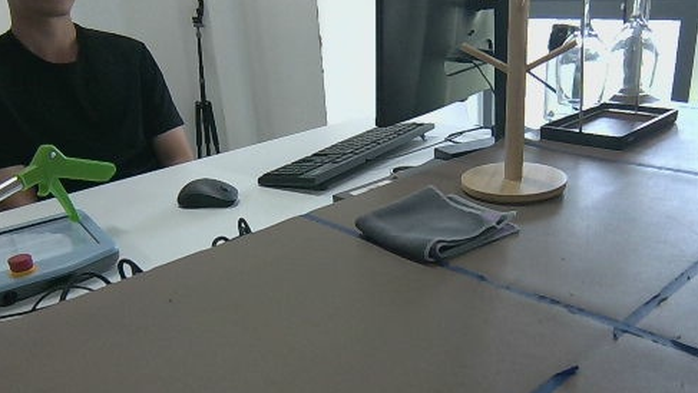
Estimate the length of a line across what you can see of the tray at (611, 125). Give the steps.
Actual span ≈ 19.5 cm
Opposite edges: (542, 126), (668, 126)
Span in the image = 668 − 542 = 126 px
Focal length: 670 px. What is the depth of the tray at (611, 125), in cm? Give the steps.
Depth = focal length × actual span / span in the image = 670 × 19.5 / 126 = 103.7 cm
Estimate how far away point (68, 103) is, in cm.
134.3
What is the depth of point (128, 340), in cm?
54.2
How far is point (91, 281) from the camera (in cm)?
86.2
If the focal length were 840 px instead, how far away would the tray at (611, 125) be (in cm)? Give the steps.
Depth = focal length × actual span / span in the image = 840 × 19.5 / 126 = 130.0 cm
